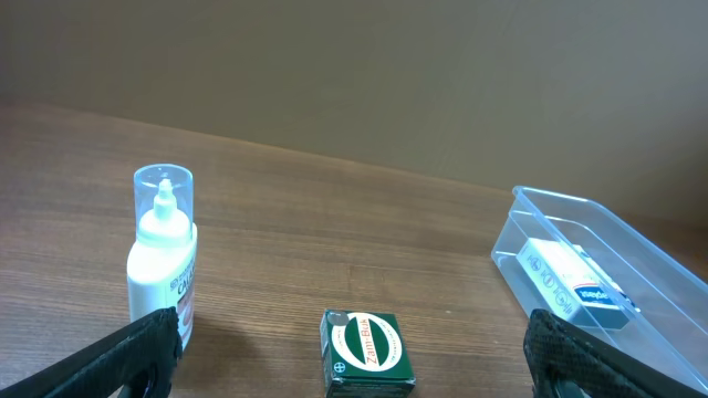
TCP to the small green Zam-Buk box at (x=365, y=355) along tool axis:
11 cm
